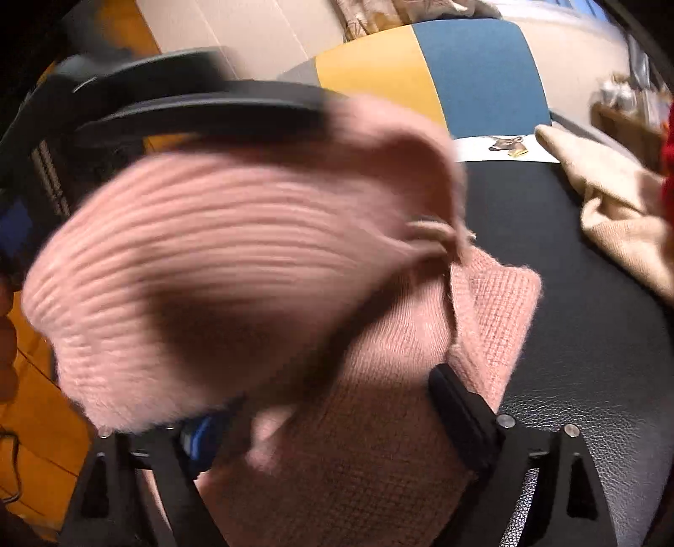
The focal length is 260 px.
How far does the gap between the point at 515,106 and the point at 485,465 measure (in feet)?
3.009

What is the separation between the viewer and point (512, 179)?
0.229 m

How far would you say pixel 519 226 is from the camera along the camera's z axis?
0.179 meters

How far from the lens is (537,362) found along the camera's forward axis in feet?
0.356

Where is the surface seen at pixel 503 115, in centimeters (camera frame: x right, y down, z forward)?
(51.4, -54.9, 52.9)

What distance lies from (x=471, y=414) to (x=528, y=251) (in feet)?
0.509

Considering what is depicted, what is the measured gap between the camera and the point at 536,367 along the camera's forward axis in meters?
0.107

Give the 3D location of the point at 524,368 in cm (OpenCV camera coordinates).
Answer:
(10.4, 4.1, 11.0)

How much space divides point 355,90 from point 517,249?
0.828 metres

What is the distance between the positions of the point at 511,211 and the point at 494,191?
1.74 inches

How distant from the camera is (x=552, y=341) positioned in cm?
10.9

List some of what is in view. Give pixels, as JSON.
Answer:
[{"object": "pink sweater", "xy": [253, 274]}, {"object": "beige garment", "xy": [615, 202]}]

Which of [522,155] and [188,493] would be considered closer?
[188,493]

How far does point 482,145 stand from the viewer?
485mm

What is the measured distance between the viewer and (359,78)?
0.638 metres

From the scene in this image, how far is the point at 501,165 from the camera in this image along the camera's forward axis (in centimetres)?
25.7
